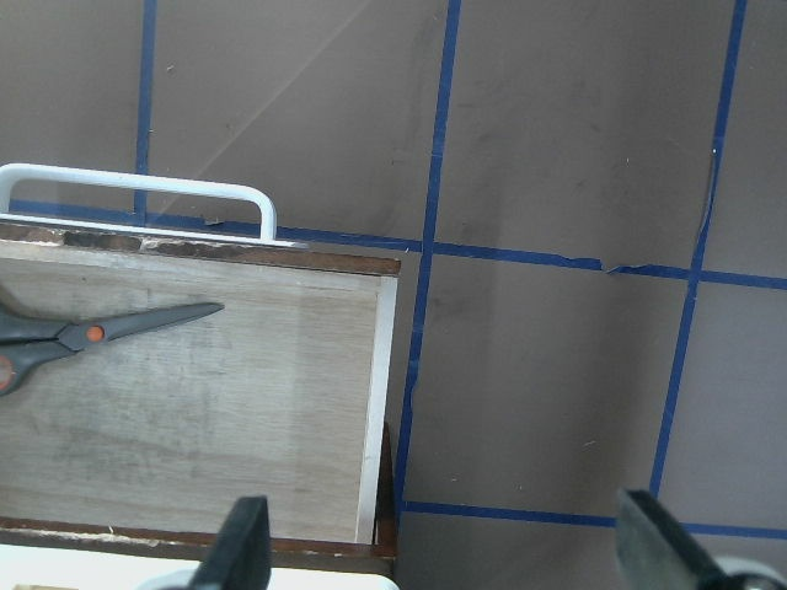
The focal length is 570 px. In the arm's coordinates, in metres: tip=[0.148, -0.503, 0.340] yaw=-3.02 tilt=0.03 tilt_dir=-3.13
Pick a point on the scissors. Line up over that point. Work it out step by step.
Scissors: at (31, 343)
Where the gripper would land: (401, 325)
Offset right in the picture ≈ -0.234 m
Offset up in the picture ≈ 0.013 m, ignoring height (the point only appears below the landing spot because of the viewpoint)
Picture right, in the arm's axes = (cos(yaw), sin(yaw)) = (cos(-3.02), sin(-3.02)) = (-0.993, -0.121)
Picture up, in the arm's axes = (-sin(yaw), cos(yaw)) = (0.121, -0.993)
Move = offset right × picture right + offset up × picture up = -0.234 × (-0.993, -0.121) + 0.013 × (0.121, -0.993) = (0.234, 0.015) m
Goal = tip + move = (0.148, -0.503) + (0.234, 0.015) = (0.382, -0.488) m
Length of the move = √(0.234² + 0.015²) = 0.234 m
Lined up already (within 0.02 m)? 0.234 ≥ 0.02, so no
